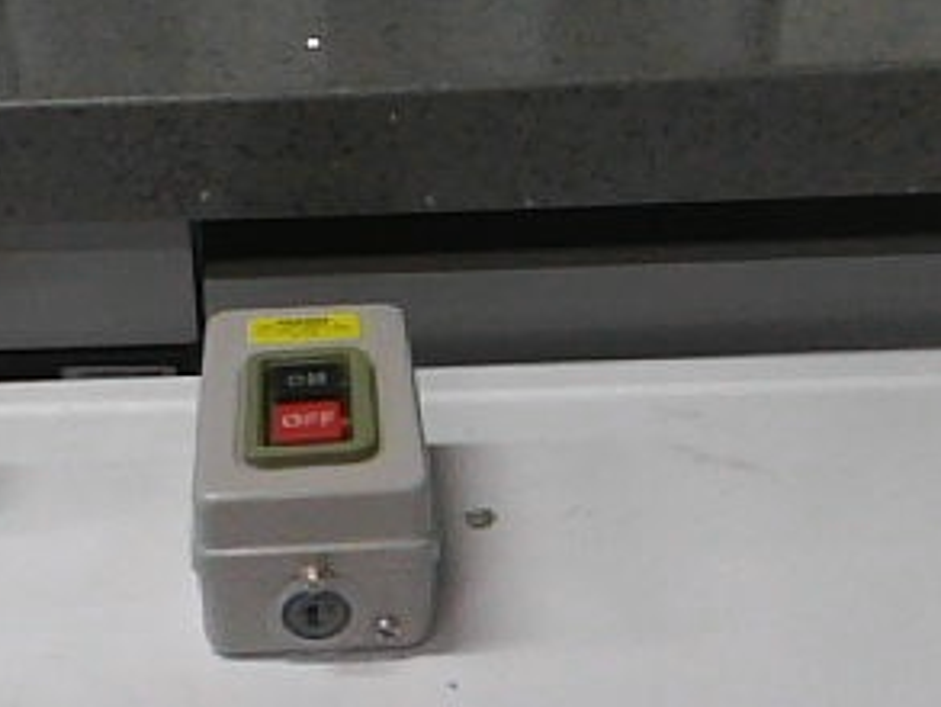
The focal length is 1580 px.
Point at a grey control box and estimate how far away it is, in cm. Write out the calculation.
Position in the image: (316, 544)
Edges: (194, 480), (428, 480)
Apparent size = 428 - 194 = 234 px
True size: about 5.5 cm
Depth = focal length * true size / apparent size = 1580 * 5.5 / 234 = 37.1 cm
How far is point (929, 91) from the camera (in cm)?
45.1
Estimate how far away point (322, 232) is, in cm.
50.6
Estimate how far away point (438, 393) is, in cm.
50.4
